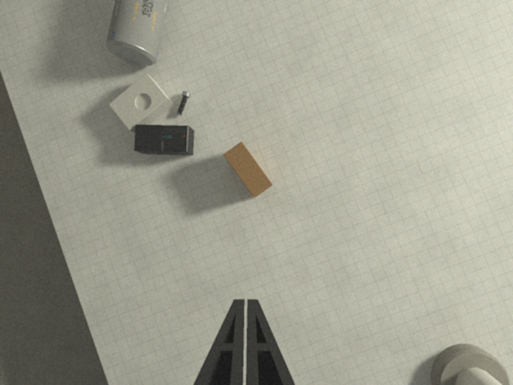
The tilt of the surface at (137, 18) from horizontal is 27°.
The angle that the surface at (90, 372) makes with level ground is 90°.
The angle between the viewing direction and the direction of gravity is 5°.
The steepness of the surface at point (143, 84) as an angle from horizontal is 0°.
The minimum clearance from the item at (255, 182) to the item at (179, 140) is 0.05 meters.
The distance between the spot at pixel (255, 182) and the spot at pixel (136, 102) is 0.21 meters.
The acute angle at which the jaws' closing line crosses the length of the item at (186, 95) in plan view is 71°.
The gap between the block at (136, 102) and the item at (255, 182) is 0.12 meters.
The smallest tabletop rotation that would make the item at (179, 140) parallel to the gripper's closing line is 1°.
